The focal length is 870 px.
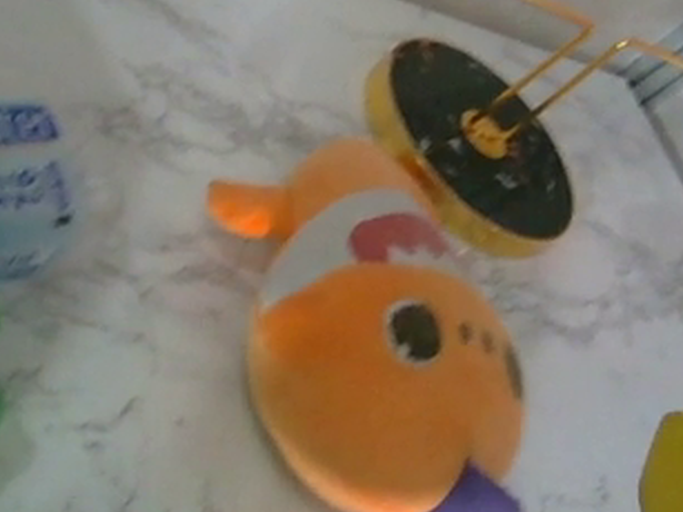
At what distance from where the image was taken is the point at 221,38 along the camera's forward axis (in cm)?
47.5

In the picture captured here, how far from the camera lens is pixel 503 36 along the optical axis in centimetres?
72.7

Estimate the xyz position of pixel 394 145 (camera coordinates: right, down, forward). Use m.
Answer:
(0.029, -0.064, 0.509)

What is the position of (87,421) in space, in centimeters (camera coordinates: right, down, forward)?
(-9.2, 6.1, 31.3)

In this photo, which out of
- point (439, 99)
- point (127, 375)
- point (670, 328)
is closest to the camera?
point (127, 375)

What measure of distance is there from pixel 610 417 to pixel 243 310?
244mm

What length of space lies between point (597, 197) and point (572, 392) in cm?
19.1

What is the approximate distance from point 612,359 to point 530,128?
15.6cm

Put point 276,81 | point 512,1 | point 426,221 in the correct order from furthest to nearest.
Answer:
point 512,1
point 276,81
point 426,221

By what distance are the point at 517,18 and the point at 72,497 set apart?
1.798 ft

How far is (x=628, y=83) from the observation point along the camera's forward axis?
2.708 ft

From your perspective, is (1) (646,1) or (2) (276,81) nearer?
(2) (276,81)

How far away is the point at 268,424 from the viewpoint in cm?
33.3

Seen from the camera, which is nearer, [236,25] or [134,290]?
[134,290]

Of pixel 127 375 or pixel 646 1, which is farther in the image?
pixel 646 1

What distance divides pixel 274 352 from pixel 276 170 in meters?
0.157

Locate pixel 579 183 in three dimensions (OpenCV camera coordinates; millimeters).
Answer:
(166, -53, 650)

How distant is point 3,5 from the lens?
38.5cm

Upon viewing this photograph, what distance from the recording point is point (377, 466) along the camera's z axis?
0.997 feet

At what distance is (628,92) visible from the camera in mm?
797

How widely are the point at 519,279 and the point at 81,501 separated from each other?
316mm

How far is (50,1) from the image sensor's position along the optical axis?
15.94 inches

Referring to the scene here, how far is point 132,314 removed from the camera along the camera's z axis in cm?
34.8
